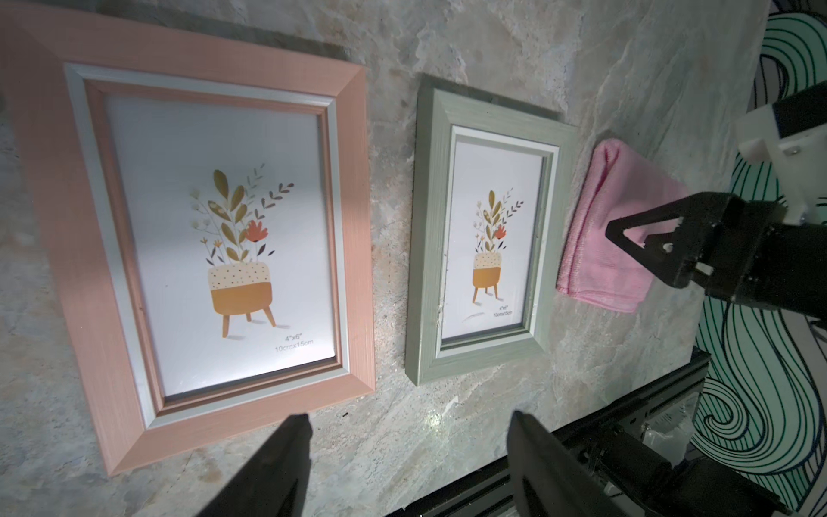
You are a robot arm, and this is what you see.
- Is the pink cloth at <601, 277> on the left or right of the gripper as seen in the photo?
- right
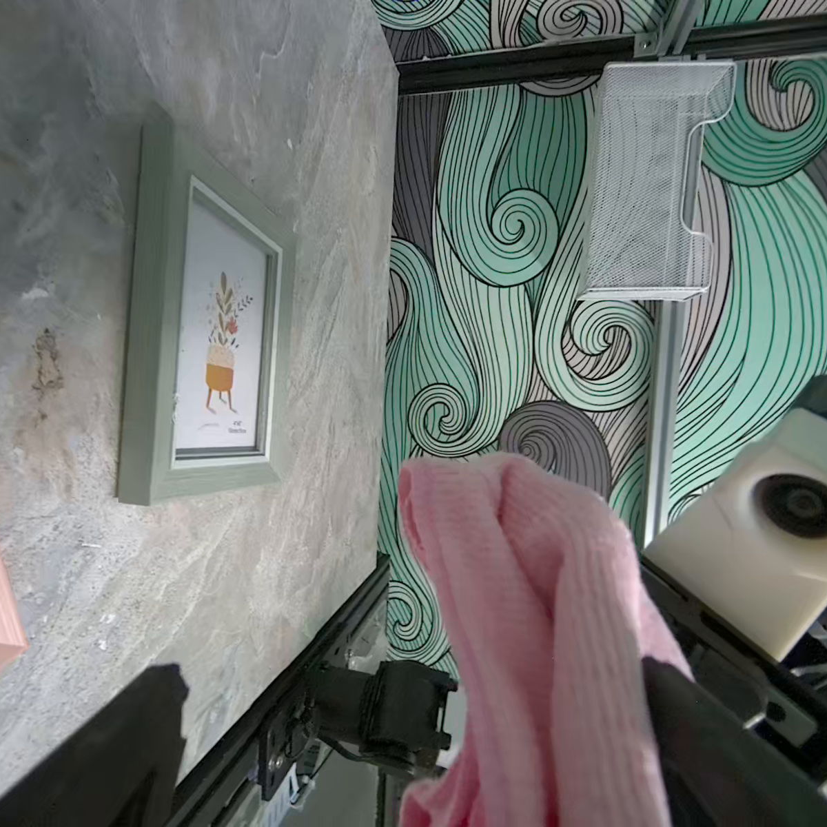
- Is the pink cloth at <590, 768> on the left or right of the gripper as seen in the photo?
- right
